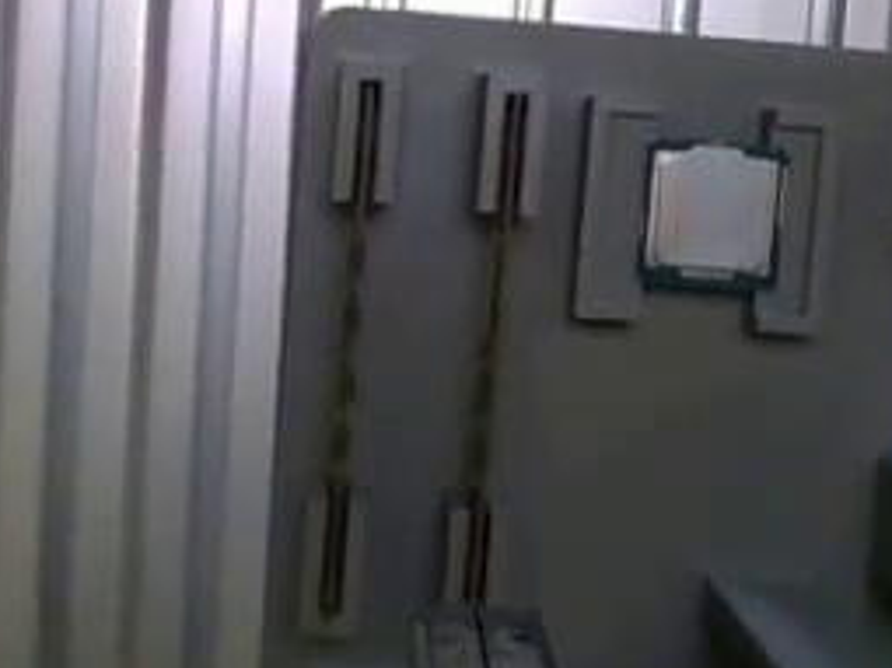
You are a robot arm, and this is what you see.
<question>If the image is covered over from the bottom upward, is the ram hidden before the small square silver processor chip at 708,215?</question>
<answer>yes</answer>
<question>Seen through the back of a slide of this image, which side holds the flat grey plastic tray at 655,505, right or left?</question>
<answer>left</answer>
<question>In the camera image, the small square silver processor chip at 708,215 is present on which side of the ram: right or left?</question>
<answer>right</answer>
<question>If I poke the left side of the ram, as seen in the image, does it move closer to the small square silver processor chip at 708,215?</question>
<answer>yes</answer>
